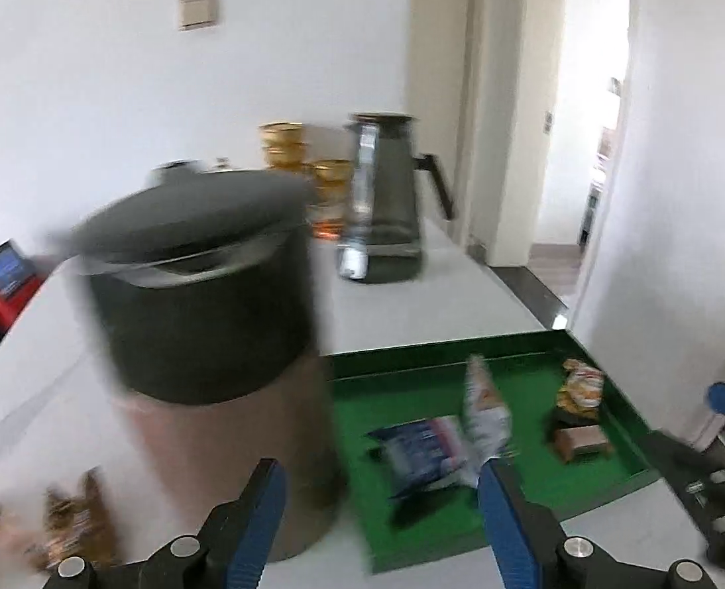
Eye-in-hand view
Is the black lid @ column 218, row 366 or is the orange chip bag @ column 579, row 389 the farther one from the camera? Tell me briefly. Probably the orange chip bag.
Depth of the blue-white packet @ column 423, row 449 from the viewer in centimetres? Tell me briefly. 29.8 cm or so.
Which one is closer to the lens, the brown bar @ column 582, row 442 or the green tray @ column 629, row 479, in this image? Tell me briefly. Closer: the green tray
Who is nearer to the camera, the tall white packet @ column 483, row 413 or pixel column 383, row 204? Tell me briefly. The nearer one is the tall white packet @ column 483, row 413.
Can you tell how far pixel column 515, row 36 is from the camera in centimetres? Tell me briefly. Close to 180.8 cm.
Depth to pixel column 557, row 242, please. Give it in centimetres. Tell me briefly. About 265.7 cm from the camera.
